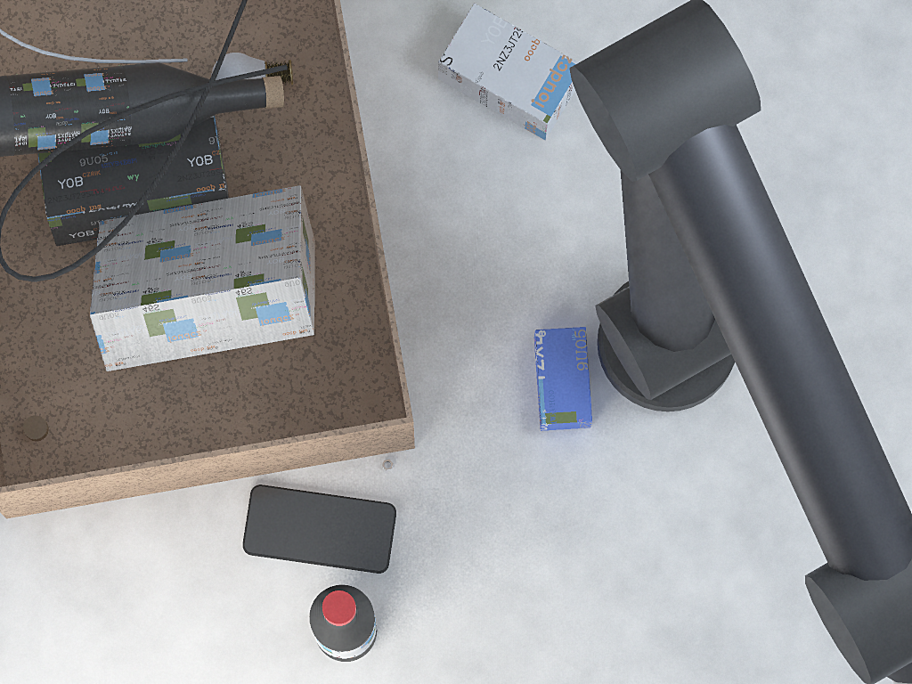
closer to camera (the point at column 730, row 275 vs the point at column 36, row 140): The point at column 730, row 275.
Distance (the box at column 204, row 279, the phone at column 319, row 529): 0.29 m.
true distance the point at column 35, row 329 to the point at column 557, row 240: 0.52 m.
the phone at column 319, row 529 camera range: 3.31 m.
